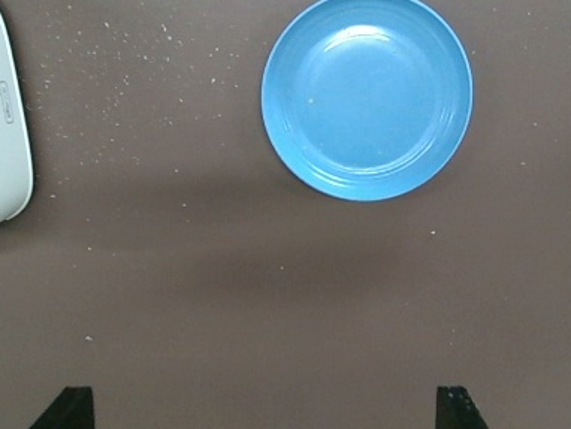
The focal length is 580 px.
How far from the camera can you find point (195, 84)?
0.557m

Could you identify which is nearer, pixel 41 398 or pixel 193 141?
pixel 193 141

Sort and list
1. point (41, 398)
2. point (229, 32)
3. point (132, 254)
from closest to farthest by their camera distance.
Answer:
point (229, 32), point (132, 254), point (41, 398)

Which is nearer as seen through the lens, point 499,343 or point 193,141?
point 193,141

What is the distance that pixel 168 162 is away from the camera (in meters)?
0.579

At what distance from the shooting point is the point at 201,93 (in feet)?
1.835

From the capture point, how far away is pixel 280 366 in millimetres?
644

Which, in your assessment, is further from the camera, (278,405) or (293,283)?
(278,405)

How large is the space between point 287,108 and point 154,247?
0.654 ft

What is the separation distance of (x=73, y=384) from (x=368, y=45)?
477mm

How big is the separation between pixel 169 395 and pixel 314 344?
171 mm

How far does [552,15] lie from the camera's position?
0.536 metres

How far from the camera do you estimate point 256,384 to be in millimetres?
651

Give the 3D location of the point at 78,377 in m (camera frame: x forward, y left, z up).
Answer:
(0.648, 0.225, -0.177)

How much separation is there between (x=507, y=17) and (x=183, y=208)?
37.0 cm

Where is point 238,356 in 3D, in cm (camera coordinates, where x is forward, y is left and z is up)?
(64.0, 5.1, -15.3)

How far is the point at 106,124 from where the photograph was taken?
0.568 metres

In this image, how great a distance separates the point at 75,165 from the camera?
1.901 feet

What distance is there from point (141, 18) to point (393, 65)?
0.243 metres

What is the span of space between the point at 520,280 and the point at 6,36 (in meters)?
0.565

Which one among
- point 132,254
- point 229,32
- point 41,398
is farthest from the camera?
point 41,398

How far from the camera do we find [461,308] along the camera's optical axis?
2.049 feet

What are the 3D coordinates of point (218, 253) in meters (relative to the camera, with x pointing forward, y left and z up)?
(0.607, 0.068, -0.040)
